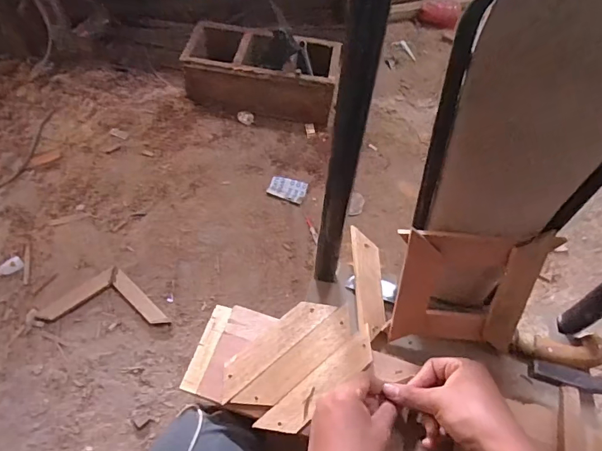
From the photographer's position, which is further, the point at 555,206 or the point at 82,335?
the point at 82,335

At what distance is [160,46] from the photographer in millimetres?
1532

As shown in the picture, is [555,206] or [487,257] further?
[487,257]

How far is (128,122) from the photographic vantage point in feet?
4.15

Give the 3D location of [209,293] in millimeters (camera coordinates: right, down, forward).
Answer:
(-217, 162, 1038)

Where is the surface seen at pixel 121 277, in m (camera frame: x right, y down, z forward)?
(-0.427, 0.124, 1.039)

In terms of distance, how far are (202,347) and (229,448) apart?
0.12 meters

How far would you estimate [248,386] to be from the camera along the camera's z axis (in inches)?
18.89

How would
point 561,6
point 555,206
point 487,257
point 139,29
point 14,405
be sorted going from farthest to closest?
point 139,29 > point 14,405 > point 487,257 > point 555,206 > point 561,6

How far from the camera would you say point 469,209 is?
1.549 ft

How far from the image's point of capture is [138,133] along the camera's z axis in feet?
4.11

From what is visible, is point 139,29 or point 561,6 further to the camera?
point 139,29

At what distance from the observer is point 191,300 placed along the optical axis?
102.7 centimetres

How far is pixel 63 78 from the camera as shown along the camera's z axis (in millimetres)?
1319

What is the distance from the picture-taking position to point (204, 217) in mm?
1141

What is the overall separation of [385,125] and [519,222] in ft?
3.06

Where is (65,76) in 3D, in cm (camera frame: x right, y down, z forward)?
(-71.2, -45.0, 132.2)

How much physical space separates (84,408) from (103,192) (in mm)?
543

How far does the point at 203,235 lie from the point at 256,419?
0.70 meters

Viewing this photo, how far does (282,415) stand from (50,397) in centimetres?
68.9

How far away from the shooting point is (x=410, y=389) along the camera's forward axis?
17.20 inches

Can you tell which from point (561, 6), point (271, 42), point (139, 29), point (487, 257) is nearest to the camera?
point (561, 6)

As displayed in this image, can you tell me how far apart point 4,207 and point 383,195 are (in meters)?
0.99
